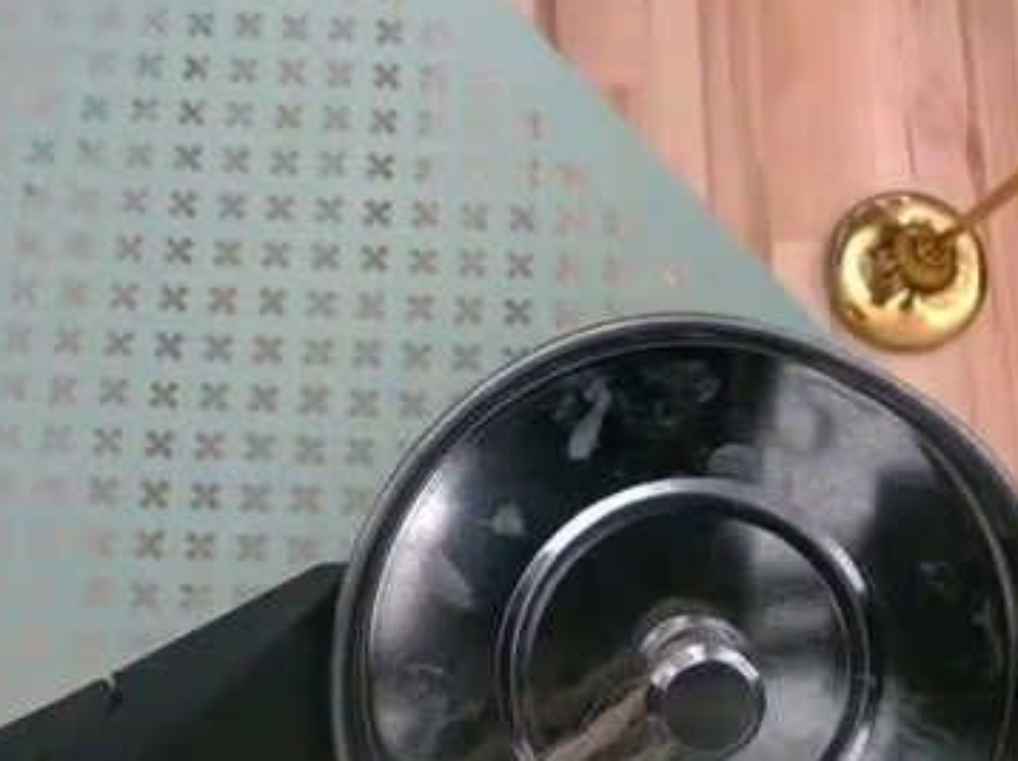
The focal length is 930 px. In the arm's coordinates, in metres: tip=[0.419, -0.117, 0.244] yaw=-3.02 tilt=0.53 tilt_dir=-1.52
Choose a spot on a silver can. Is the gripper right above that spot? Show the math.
Silver can: at (694, 648)
Where the gripper would land: (686, 603)
Error right in the image ≈ -0.001 m
Error up in the image ≈ -0.005 m
Image right, in the arm's axes = (cos(yaw), sin(yaw)) = (cos(-3.02), sin(-3.02)) = (-0.993, -0.121)
Image up, in the arm's axes = (-sin(yaw), cos(yaw)) = (0.121, -0.993)
Move = error right × image right + error up × image up = -0.001 × (-0.993, -0.121) + (-0.005) × (0.121, -0.993) = (0.000, 0.005) m
Target = tip + move = (0.419, -0.117) + (0.000, 0.005) = (0.419, -0.112) m
Distance to move = √(0.000² + 0.005²) = 0.005 m
Lined up (within 0.02 m)? 0.005 < 0.02, so yes
